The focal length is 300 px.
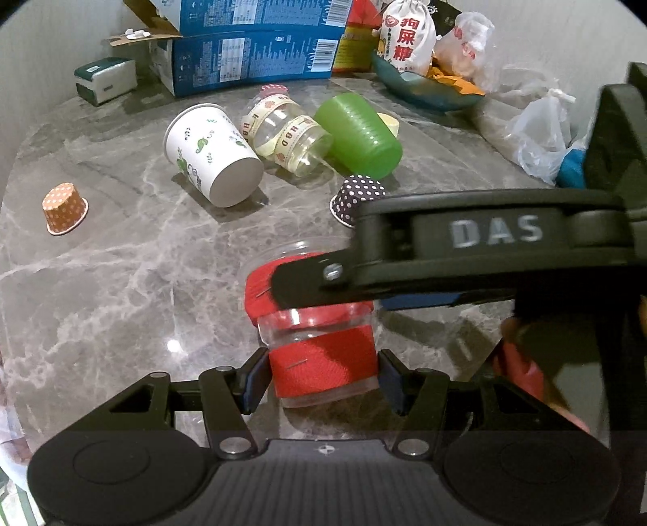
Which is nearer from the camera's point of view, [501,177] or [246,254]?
[246,254]

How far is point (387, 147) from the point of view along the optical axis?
0.840 ft

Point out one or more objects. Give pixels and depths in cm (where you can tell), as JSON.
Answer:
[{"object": "grey marble tabletop", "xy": [121, 291], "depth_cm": 17.8}, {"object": "clear cup", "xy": [320, 352]}]

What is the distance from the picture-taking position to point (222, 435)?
2.46 inches

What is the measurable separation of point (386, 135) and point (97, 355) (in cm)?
29.8

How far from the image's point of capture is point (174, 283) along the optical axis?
0.192m

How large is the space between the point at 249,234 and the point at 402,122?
13.33 inches

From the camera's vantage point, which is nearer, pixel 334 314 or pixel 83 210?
pixel 334 314

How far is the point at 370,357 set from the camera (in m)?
0.132

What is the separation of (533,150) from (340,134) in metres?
0.401

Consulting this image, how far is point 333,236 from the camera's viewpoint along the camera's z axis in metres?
0.242

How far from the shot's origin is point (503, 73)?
1.410 ft

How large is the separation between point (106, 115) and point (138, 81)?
0.466 ft

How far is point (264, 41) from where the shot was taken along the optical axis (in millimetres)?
347

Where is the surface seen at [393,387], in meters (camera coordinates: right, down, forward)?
(0.028, 0.039, 0.112)

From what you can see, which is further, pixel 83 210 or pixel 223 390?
pixel 83 210

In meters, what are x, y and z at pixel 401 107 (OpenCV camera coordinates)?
(0.139, -0.321, 0.455)

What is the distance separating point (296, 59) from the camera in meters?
0.408
